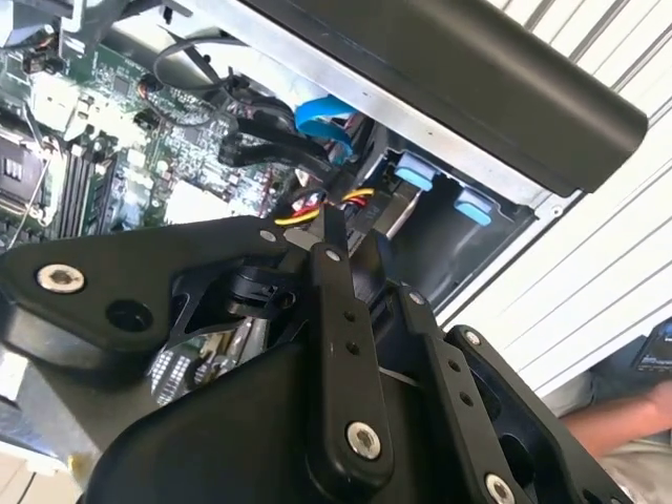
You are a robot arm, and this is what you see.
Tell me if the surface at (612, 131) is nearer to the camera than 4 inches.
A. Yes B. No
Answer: B. No
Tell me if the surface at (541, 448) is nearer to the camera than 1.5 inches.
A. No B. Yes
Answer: A. No
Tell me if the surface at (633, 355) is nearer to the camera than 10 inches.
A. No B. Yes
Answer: A. No
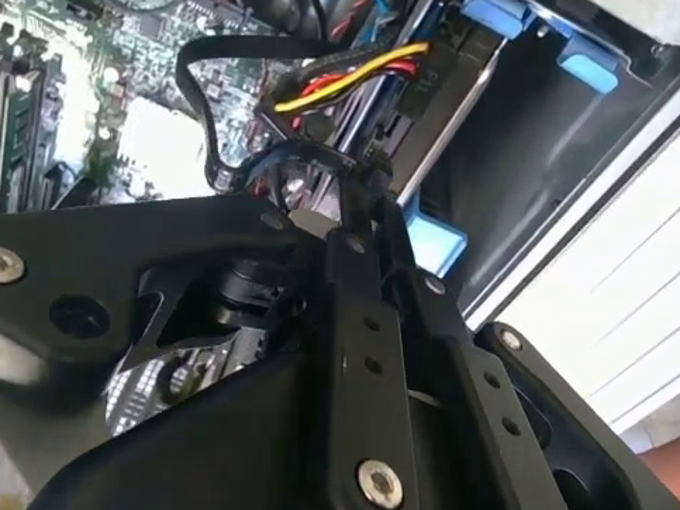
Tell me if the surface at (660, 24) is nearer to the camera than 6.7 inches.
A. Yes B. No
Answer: A. Yes
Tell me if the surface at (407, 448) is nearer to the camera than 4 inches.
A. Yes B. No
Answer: A. Yes
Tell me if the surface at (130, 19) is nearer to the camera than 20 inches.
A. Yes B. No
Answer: A. Yes
